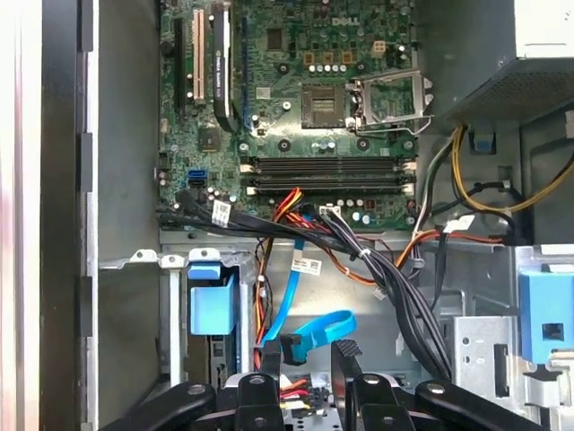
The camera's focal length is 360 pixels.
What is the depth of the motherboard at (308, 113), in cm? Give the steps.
True span: about 24.6 cm
Opposite edges: (161, 109), (425, 117)
Apparent span = sqrt((425 - 161)^2 + (117 - 109)^2) = 264 px
Depth = focal length * true span / apparent span = 360 * 24.6 / 264 = 33.5 cm
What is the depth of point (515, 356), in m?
0.189
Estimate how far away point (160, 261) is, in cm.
19.6
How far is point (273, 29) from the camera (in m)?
0.343
